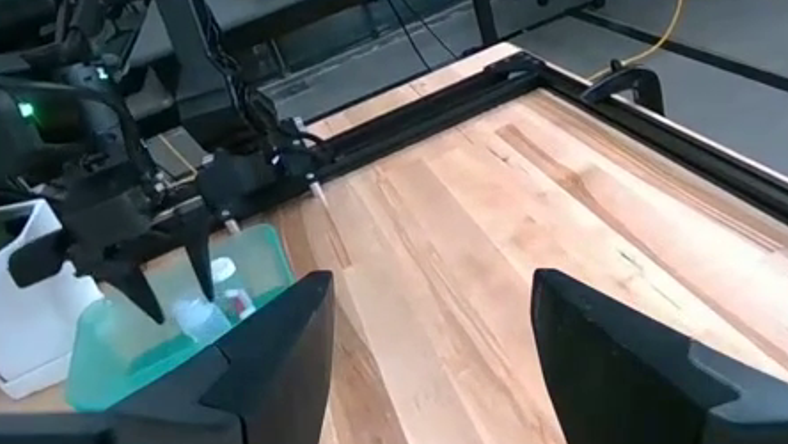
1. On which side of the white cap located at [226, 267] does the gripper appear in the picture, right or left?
right
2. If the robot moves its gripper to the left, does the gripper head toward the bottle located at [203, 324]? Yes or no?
yes
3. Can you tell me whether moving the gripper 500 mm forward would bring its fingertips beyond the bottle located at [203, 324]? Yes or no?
yes
